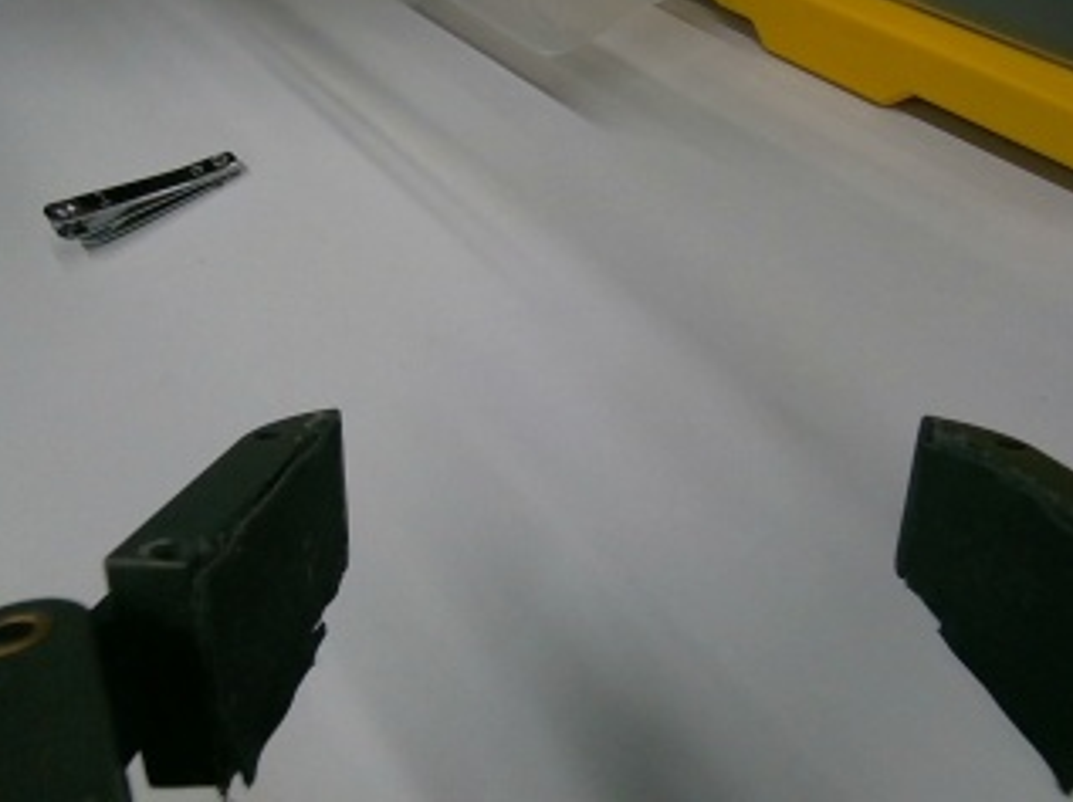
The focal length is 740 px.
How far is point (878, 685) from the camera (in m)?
0.135
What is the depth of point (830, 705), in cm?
13.3
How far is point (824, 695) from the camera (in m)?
0.134
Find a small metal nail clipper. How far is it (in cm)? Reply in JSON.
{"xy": [96, 218], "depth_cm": 22.3}
